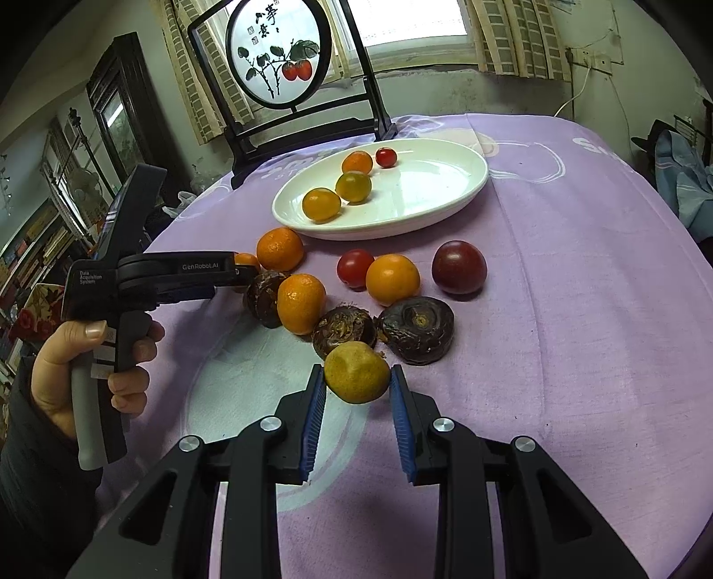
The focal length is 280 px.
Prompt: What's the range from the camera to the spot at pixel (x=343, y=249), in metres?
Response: 0.259 m

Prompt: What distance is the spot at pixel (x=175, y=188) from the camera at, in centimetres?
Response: 128.0 cm

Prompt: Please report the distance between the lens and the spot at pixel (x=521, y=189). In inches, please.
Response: 9.7 in

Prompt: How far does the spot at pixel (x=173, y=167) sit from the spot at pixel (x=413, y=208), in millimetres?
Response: 1678 mm

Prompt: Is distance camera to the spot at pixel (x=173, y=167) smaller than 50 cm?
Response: No

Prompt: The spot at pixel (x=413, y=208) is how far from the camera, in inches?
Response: 10.5 in

